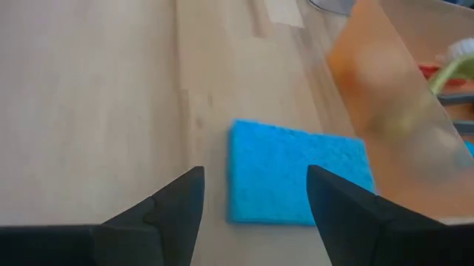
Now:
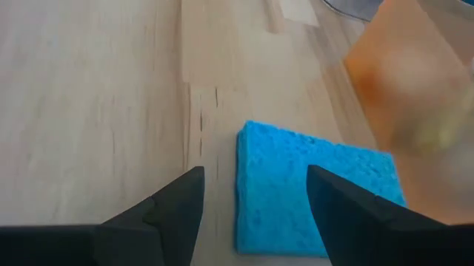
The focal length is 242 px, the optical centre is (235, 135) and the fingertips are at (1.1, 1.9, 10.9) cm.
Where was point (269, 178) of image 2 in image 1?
[254, 165]
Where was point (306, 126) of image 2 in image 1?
[290, 121]
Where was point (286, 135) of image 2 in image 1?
[269, 130]
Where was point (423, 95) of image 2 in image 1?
[390, 88]
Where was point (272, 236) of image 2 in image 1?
[259, 209]
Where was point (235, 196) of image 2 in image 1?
[227, 179]
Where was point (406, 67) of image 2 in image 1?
[377, 64]
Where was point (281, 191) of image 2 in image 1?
[265, 175]
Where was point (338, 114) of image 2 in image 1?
[319, 107]
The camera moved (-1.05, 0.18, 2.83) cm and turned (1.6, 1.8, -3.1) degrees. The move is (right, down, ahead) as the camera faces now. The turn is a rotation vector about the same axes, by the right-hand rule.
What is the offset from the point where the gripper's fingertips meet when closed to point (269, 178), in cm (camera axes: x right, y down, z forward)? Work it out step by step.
Same point in image 1: (254, 165)
Lens distortion: small
Without the rotation = (254, 165) rotated by (-1.6, -1.8, 3.1) degrees = (245, 173)
Disparity in x = 245 - 269 = -24 px
Pixels from centre = 245 - 235 = 10 px
Depth = (focal length * move right - pixels from centre * move ahead) / disparity = (242 * (-1.05) - 10 * 2.83) / (-24) = (-254.1 - 28.3) / (-24) = -282.4 / (-24) = 11.8 cm
Right of the camera = (x - centre x) * depth / focal length = (269 - 235) * 11.8 / 242 = 1.7 cm
Down from the camera = (y - centre y) * depth / focal length = (178 - 135) * 11.8 / 242 = 2.1 cm
From the fingertips = (right, down, depth) - fingertips = (1.7, 2.1, 11.8) - (1.1, 1.9, 10.9) = (0.6, 0.2, 0.9) cm
Is that point where the fingertips would close? maybe
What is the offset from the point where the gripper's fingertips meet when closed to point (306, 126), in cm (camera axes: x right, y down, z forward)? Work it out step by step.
Same point in image 1: (290, 121)
Lens distortion: small
Without the rotation = (290, 121) rotated by (-1.6, -1.8, 3.1) degrees = (282, 131)
Disparity in x = 282 - 306 = -24 px
Pixels from centre = 282 - 235 = 47 px
Depth = (focal length * move right - pixels from centre * move ahead) / disparity = (242 * (-1.05) - 47 * 2.83) / (-24) = (-254.1 - 133.01) / (-24) = -387.11 / (-24) = 16.1 cm
Right of the camera = (x - centre x) * depth / focal length = (306 - 235) * 16.1 / 242 = 4.7 cm
Down from the camera = (y - centre y) * depth / focal length = (126 - 135) * 16.1 / 242 = -0.6 cm
From the fingertips = (right, down, depth) - fingertips = (4.7, -0.6, 16.1) - (1.1, 1.9, 10.9) = (3.6, -2.5, 5.2) cm
Is that point where the fingertips would close? no
